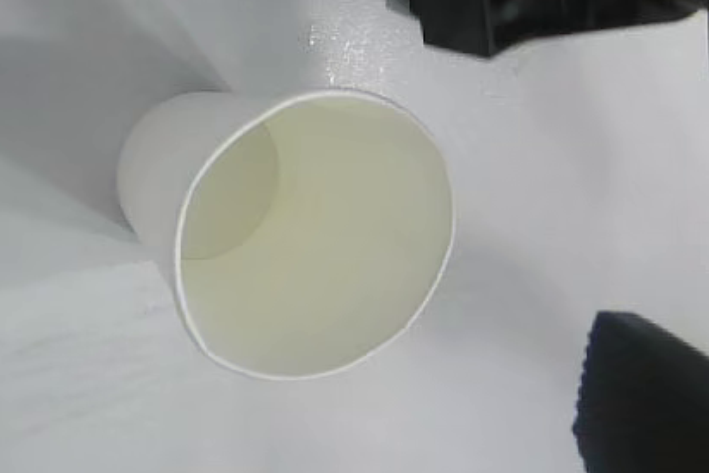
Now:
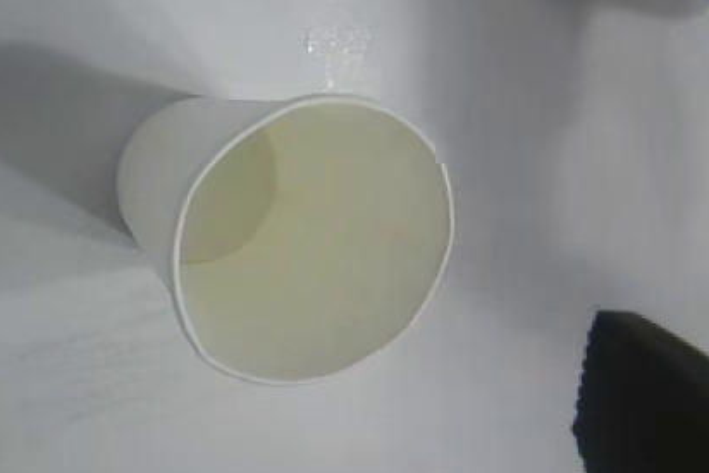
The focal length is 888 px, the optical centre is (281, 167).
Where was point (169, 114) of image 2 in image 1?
[170, 108]
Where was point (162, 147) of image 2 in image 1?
[163, 141]
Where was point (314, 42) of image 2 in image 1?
[316, 36]
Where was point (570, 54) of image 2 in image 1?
[573, 49]
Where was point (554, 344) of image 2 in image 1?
[556, 341]
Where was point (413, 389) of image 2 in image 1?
[415, 385]
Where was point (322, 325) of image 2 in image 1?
[324, 321]
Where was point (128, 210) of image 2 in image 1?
[128, 205]
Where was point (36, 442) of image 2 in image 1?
[37, 438]
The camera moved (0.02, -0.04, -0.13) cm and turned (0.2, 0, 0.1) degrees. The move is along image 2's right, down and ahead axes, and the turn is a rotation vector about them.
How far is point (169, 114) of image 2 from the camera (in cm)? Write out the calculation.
In image 1: (170, 108)
Lens distortion: small
Corrected for the turn = (170, 108) rotated by (-0.2, 0, -0.1) degrees = (170, 111)
Disparity in y = 111 − 114 = -3 px, too small to triangulate
Depth ≈ 23.8 cm
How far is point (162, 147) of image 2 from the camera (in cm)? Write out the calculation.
In image 1: (163, 141)
Lens distortion: small
Corrected for the turn = (163, 141) rotated by (-0.2, 0, -0.1) degrees = (163, 144)
Disparity in y = 144 − 147 = -3 px, too small to triangulate
Depth ≈ 21.4 cm
